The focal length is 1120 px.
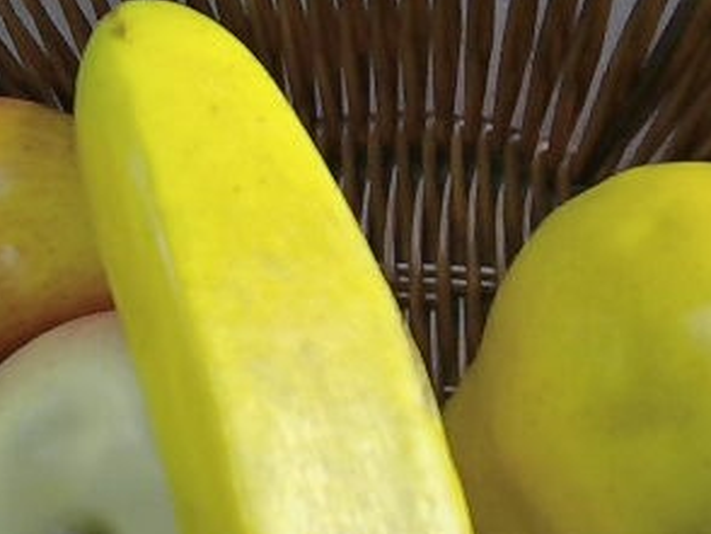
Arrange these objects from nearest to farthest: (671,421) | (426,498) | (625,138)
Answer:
(426,498) → (671,421) → (625,138)

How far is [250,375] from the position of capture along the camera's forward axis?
4.73 inches

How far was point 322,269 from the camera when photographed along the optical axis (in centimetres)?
12.9

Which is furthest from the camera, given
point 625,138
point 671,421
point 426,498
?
point 625,138

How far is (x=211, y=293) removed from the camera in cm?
12.3

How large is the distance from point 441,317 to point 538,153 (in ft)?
0.13

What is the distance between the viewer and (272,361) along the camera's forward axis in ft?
0.40

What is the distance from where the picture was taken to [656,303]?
160 millimetres

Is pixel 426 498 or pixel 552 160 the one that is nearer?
pixel 426 498

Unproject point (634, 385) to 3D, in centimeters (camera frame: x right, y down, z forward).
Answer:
(3.8, 1.6, 15.7)

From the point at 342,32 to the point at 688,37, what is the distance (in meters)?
0.06

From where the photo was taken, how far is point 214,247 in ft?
0.41

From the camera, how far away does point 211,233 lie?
127 mm

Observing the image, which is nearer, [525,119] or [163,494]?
[163,494]

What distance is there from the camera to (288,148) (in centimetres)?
13.8

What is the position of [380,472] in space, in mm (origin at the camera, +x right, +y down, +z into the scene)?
(3, 22, 120)

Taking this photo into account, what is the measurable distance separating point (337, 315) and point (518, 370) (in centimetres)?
5.3

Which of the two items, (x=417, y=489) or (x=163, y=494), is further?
(x=163, y=494)

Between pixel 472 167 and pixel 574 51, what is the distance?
1.29 inches

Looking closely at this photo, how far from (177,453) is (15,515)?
2.10 inches

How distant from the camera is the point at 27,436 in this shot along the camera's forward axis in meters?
0.17

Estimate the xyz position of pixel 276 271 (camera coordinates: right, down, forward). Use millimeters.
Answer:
(-9, 1, 126)

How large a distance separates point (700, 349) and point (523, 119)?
0.08m
